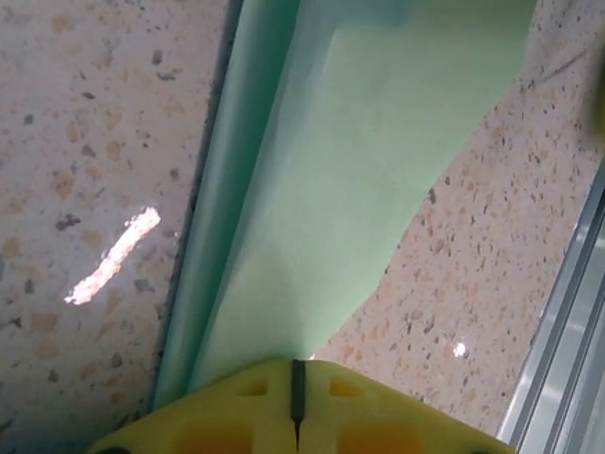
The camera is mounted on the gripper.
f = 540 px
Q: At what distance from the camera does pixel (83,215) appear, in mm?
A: 71 mm.
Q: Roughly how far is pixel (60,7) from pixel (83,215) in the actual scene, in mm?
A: 27 mm.
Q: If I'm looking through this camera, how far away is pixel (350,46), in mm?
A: 89 mm.
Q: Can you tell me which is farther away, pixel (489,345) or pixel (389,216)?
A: Pixel (489,345).
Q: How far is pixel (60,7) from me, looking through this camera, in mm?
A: 65 mm.
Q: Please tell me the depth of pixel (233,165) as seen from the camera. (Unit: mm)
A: 85 mm.
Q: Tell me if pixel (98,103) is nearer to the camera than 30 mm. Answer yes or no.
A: No.
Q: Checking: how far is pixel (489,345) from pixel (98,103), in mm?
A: 130 mm.
